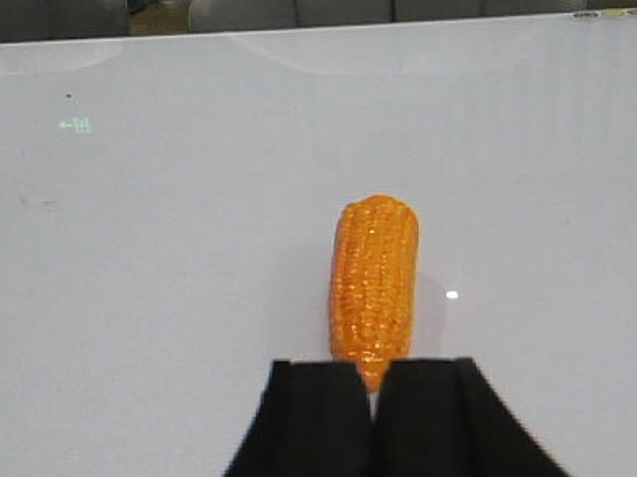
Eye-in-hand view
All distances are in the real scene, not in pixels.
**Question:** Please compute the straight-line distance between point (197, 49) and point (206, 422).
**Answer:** 0.565 m.

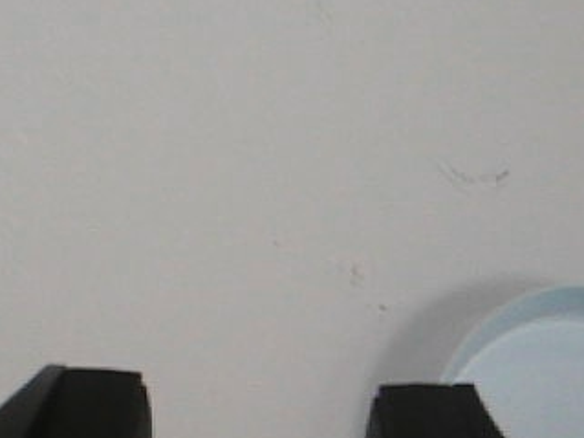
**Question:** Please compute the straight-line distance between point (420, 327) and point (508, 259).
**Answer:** 0.057 m.

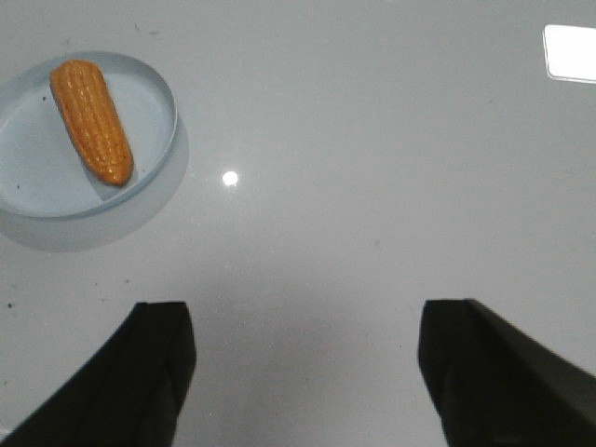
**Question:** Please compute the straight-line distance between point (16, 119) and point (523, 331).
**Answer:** 0.476 m.

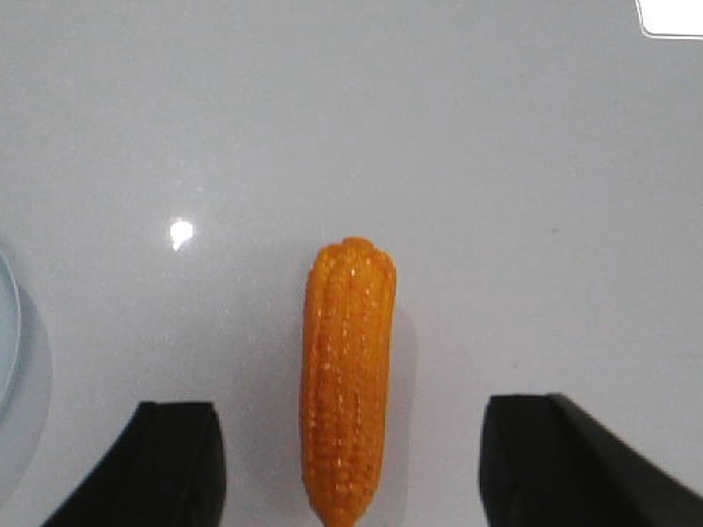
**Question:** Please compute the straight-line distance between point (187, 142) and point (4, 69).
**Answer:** 0.137 m.

